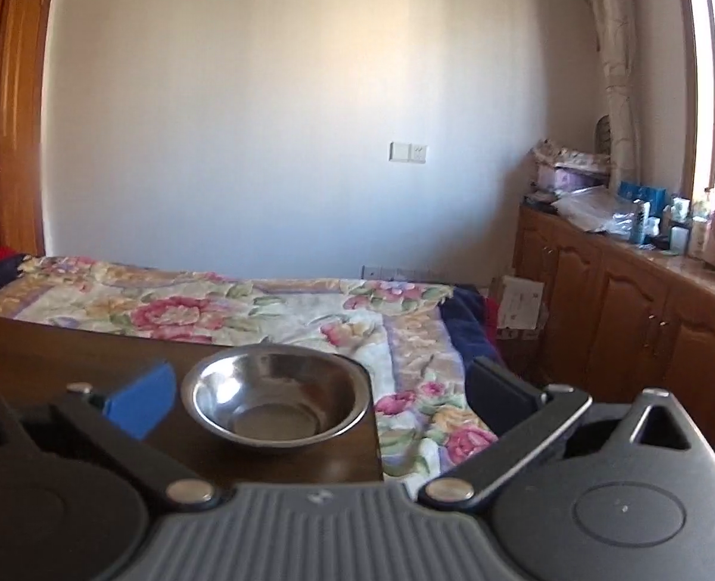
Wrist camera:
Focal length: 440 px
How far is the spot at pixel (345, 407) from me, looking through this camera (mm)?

about 299 mm

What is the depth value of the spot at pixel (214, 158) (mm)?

about 1934 mm

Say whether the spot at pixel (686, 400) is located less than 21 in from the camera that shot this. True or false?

false

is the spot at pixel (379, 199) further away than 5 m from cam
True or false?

false

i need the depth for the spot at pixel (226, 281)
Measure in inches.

about 52.9 in

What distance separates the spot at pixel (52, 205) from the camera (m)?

about 1.968 m

